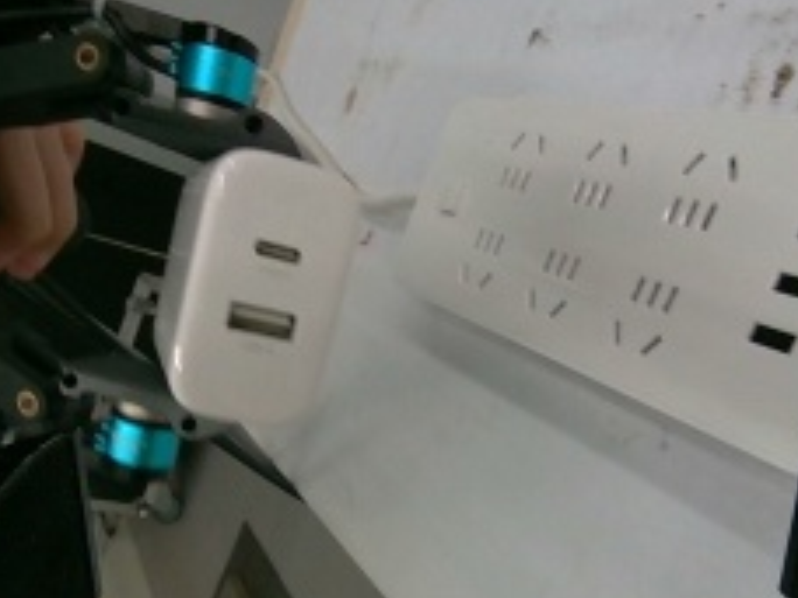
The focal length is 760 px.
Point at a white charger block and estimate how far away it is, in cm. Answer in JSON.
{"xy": [267, 211], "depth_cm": 13.2}
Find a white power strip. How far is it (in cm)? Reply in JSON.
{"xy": [747, 264], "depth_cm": 20.2}
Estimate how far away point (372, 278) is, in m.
0.414
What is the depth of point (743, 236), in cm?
20.5
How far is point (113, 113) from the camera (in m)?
0.153
